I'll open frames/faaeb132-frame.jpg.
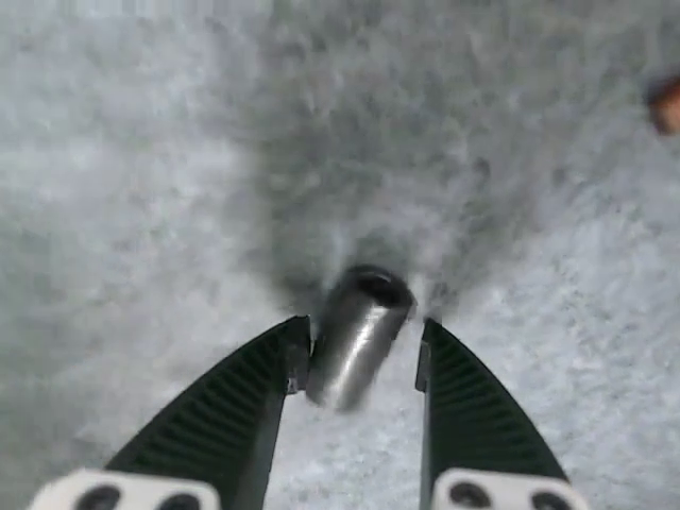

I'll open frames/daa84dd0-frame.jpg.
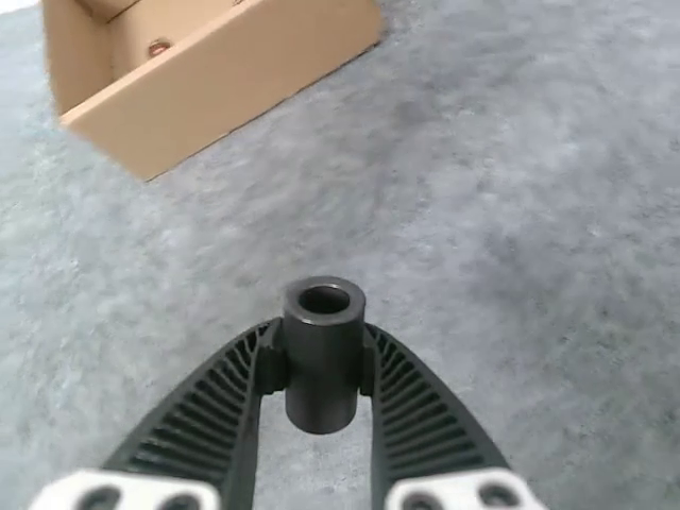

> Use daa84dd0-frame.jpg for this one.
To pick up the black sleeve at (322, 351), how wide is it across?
1.8 cm
